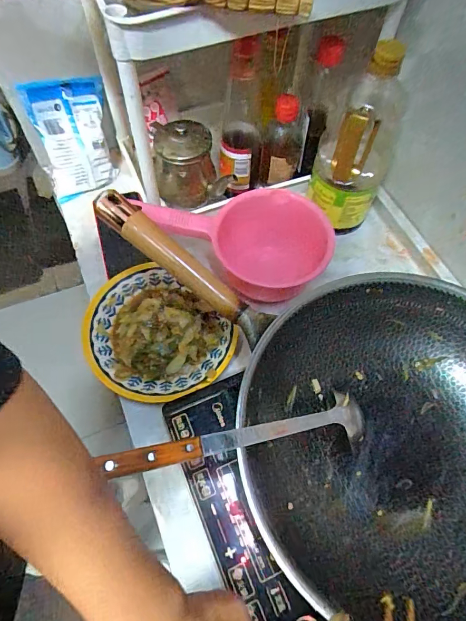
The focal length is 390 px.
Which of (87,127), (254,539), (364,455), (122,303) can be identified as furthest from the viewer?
(87,127)

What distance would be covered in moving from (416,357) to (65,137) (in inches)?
23.03

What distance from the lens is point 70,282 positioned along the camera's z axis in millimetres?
1438

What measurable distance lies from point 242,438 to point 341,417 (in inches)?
4.01

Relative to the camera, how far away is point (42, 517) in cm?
21.6

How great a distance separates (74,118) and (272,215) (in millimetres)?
338

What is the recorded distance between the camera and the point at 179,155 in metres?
0.542

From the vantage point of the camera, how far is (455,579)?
1.168 feet

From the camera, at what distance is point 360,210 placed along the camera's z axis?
22.89 inches

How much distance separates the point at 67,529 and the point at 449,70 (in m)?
0.620

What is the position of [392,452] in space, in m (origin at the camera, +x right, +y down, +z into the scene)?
(0.175, 0.155, 0.431)

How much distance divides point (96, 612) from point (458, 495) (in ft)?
1.186

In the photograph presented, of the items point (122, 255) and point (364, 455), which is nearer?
point (364, 455)

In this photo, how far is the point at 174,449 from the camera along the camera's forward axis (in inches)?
12.45

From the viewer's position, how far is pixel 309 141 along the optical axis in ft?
2.004

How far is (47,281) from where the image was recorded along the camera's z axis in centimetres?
145.4

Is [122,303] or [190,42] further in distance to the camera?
[122,303]

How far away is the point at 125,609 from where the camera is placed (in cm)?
22.9

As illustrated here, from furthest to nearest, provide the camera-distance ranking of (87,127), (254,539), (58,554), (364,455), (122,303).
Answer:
(87,127), (122,303), (364,455), (254,539), (58,554)

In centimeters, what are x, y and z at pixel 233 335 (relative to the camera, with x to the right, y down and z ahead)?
(0.0, 3.2, 50.6)

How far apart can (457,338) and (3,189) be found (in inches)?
70.06

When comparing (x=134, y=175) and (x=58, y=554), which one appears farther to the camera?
(x=134, y=175)

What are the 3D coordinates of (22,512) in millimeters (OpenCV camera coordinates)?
(-113, 109, 212)
